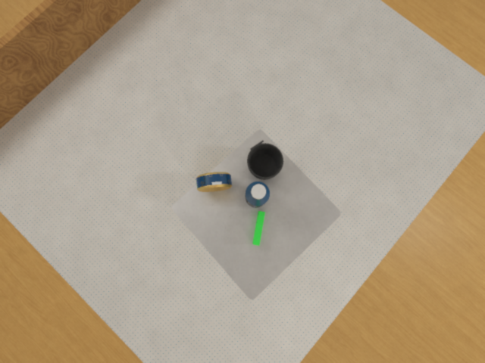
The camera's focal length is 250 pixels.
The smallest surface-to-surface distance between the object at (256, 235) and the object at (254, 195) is 9 millimetres.
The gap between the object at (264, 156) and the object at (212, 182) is 45 millimetres.
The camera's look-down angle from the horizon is 81 deg.
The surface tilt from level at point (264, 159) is 0 deg.
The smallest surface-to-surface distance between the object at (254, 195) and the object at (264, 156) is 13 millimetres.
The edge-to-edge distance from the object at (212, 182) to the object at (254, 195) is 36 millimetres.
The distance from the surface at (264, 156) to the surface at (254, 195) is 173 millimetres.
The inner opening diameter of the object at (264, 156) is 80 millimetres.
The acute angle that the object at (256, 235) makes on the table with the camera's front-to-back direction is 13 deg.
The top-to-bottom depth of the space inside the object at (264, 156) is 57 millimetres.
